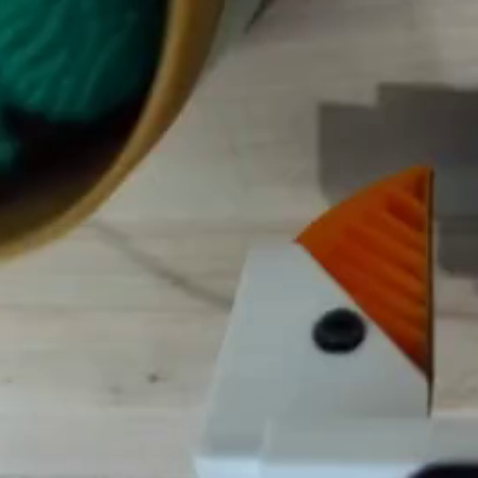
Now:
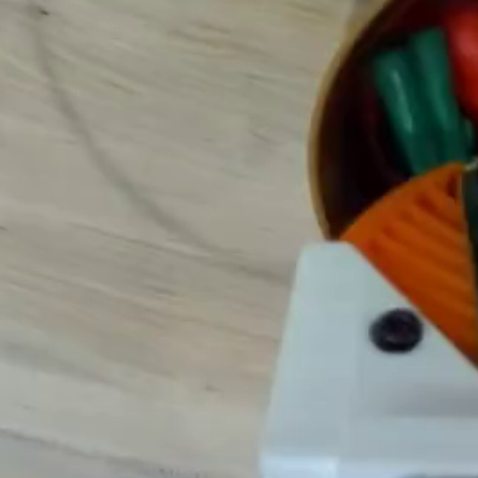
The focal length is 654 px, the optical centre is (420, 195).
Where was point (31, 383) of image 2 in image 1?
out of view
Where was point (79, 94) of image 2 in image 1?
out of view
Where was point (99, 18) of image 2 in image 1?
out of view
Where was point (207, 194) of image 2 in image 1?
out of view
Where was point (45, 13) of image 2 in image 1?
out of view
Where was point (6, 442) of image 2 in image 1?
out of view
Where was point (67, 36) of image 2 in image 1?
out of view
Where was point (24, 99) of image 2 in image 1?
out of view
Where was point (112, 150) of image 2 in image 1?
out of view
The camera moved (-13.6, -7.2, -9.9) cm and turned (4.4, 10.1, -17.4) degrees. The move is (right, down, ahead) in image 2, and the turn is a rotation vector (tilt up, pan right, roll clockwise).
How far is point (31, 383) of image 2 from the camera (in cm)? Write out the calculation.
Match in image 1: out of view, so can't triangulate
Estimated depth: about 32.6 cm
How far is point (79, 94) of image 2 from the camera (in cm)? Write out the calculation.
Match in image 1: out of view, so can't triangulate
Estimated depth: about 27.9 cm
